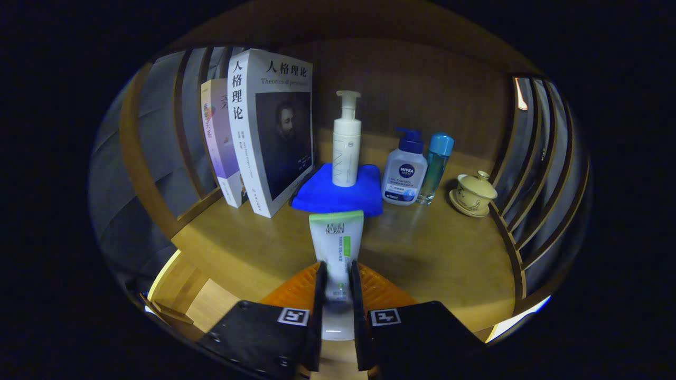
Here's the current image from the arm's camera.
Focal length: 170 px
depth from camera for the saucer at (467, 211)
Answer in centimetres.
23.8
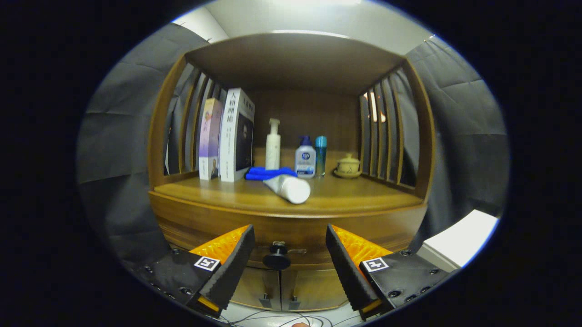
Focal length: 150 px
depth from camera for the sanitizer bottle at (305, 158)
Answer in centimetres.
41.9
